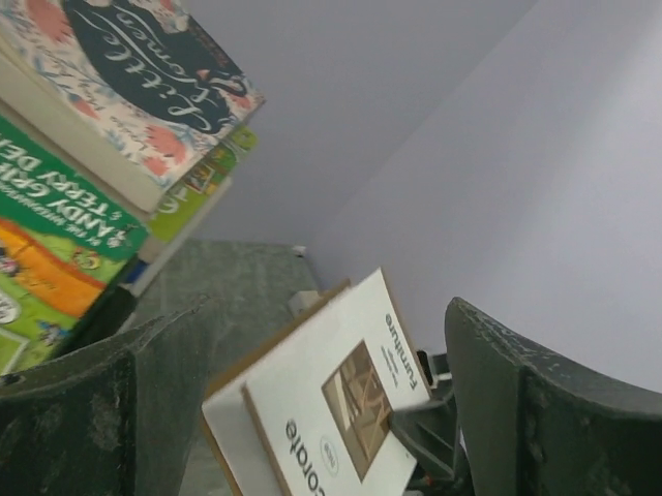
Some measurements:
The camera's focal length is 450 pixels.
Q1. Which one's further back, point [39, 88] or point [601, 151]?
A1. Point [601, 151]

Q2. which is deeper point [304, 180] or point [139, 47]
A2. Point [304, 180]

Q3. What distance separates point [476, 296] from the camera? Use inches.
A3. 32.5 in

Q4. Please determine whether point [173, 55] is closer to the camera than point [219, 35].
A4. Yes

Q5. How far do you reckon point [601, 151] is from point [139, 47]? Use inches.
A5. 26.6 in

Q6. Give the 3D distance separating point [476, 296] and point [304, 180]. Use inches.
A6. 16.1 in

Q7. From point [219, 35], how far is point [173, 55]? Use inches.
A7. 11.5 in

